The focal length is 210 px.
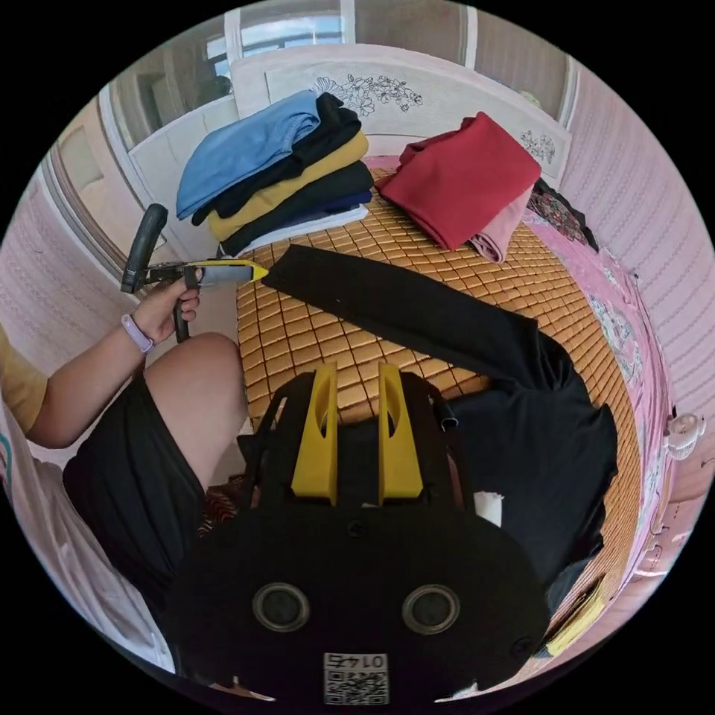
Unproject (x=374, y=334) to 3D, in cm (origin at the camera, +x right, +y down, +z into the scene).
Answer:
(2.0, -3.8, 27.5)

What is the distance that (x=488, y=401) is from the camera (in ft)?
0.777

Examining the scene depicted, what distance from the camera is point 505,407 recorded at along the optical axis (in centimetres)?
23.5

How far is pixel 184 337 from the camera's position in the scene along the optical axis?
23.7cm

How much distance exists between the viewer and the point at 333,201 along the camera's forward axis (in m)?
0.289

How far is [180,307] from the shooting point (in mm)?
221

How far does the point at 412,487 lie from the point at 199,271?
0.981 ft

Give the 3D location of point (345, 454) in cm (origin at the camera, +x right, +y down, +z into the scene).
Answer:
(-1.5, 10.0, 21.5)

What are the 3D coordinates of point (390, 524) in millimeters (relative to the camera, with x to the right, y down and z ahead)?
(8, 41, 44)

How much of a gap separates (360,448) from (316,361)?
0.389 feet

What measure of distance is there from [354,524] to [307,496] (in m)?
0.019

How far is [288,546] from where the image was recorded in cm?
3.9

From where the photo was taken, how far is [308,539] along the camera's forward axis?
4.1 cm

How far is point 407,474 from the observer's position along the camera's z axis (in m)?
0.061

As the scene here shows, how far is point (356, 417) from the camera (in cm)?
23.6
